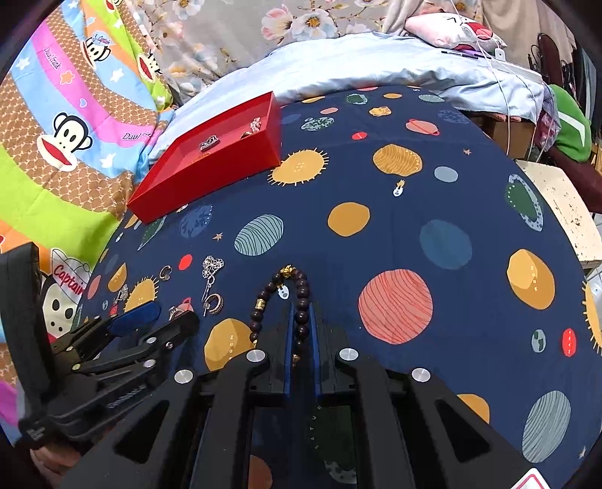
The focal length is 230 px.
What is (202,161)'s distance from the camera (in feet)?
0.79

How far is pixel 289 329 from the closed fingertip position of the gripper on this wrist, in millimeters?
35

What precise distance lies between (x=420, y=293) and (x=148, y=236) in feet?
1.11

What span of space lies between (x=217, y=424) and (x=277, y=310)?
111 mm

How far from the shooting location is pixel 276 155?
25.2 centimetres

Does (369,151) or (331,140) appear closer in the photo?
(369,151)

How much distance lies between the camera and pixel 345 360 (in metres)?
0.07

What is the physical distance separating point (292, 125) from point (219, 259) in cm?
25.7

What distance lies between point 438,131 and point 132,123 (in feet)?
2.85

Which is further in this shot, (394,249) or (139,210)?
(139,210)

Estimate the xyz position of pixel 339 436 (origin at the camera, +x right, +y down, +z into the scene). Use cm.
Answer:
(2.0, 9.8, 9.5)

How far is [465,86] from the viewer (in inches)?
12.39

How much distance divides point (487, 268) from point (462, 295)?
0.095 ft

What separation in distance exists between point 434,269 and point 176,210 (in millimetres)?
320

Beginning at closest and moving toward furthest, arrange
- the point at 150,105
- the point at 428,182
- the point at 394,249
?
the point at 394,249 < the point at 428,182 < the point at 150,105

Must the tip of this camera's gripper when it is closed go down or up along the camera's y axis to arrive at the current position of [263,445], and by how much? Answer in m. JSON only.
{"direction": "down", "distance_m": 0.077}

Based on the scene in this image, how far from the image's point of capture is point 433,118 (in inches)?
9.60

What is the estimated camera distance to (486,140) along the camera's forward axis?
0.19m

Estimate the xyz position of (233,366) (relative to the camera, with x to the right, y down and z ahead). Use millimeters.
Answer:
(-23, 38, 69)

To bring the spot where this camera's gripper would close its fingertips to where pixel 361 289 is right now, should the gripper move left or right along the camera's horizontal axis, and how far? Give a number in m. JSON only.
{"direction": "right", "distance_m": 0.036}

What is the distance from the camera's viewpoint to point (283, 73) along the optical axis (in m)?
0.56

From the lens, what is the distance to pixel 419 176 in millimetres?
185

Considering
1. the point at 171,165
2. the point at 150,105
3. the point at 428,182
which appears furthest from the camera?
the point at 150,105

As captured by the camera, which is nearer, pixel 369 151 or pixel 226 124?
pixel 369 151

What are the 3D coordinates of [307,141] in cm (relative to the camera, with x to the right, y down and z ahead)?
(0.6, -14.7, 28.2)

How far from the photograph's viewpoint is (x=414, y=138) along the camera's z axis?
223 mm

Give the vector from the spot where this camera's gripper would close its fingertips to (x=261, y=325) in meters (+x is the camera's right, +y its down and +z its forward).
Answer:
(-0.029, 0.012, 0.020)
